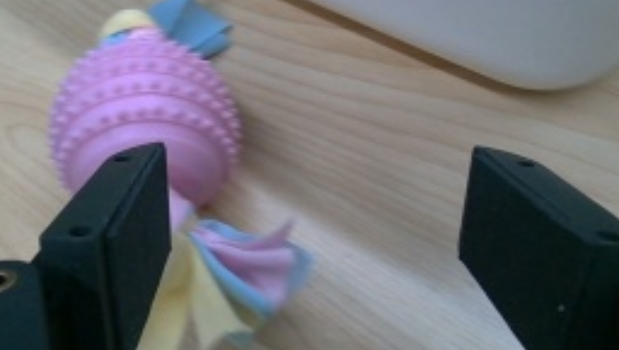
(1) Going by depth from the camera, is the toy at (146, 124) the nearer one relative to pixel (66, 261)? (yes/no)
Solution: No.
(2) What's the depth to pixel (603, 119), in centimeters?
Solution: Looks like 18.8 cm.
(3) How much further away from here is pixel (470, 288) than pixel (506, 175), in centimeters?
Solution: About 6.8 cm further away.
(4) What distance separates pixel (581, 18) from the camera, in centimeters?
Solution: The depth is 15.8 cm.
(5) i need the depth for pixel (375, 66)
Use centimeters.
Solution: Depth: 20.6 cm.
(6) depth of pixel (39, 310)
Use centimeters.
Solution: The camera is 6.0 cm from pixel (39, 310).
